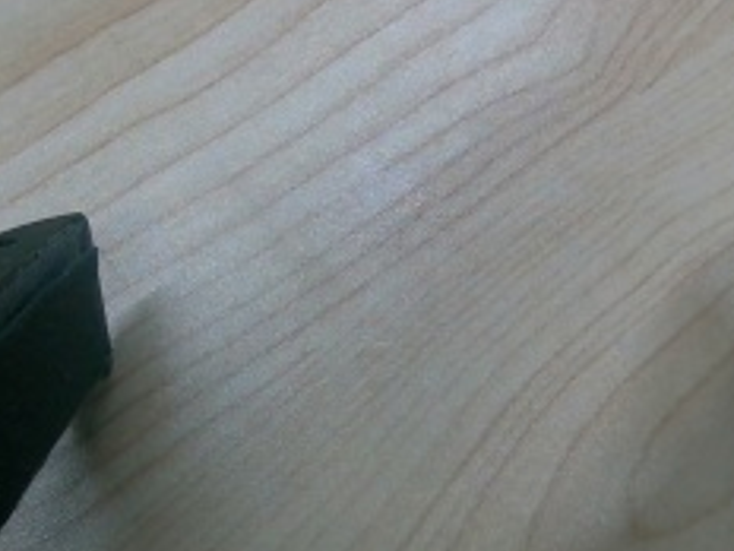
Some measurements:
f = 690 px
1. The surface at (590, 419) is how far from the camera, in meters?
0.095 m
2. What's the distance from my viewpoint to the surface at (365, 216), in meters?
0.106 m
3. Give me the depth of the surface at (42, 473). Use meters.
0.095 m
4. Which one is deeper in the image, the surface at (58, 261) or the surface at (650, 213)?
the surface at (650, 213)
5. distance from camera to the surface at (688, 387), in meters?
0.096 m
